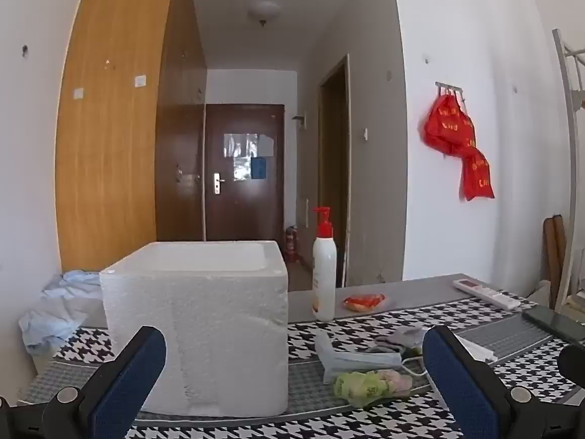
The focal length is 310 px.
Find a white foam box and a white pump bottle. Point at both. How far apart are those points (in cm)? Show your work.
White foam box: at (200, 325), depth ≈ 26.6 cm
White pump bottle: at (324, 270), depth ≈ 52.8 cm
Offset in the image plane ≈ 13.9 cm
Depth offset = 52.8 - 26.6 = 26.2 cm
Straight-line distance = √(offset in the image plane² + depth offset²) = √(13.9² + 26.2²) = 29.7 cm
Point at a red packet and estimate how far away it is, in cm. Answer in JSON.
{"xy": [365, 301], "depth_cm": 57.8}
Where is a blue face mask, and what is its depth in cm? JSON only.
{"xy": [354, 358], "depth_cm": 34.1}
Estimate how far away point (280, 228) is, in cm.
412.5
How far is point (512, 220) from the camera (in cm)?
172.5
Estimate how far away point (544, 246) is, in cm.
184.5
